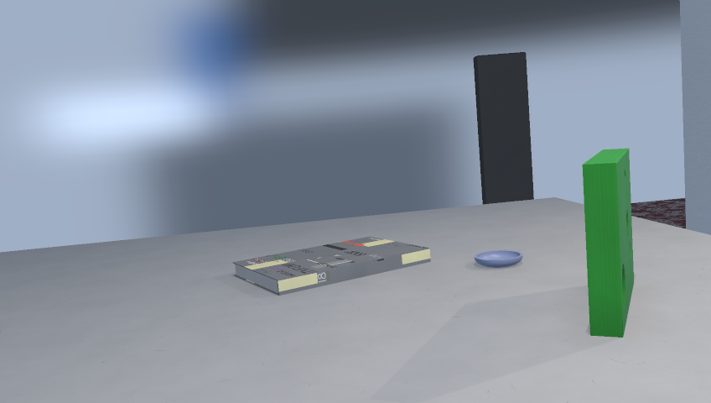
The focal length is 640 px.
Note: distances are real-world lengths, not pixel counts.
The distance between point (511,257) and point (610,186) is 28 cm.
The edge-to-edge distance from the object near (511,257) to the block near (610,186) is 11 cm.
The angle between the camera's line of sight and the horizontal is 6°.
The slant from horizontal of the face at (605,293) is 90°.
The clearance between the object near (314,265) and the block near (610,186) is 21 cm.
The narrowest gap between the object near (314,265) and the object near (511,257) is 5 cm.
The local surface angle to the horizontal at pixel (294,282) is 89°.
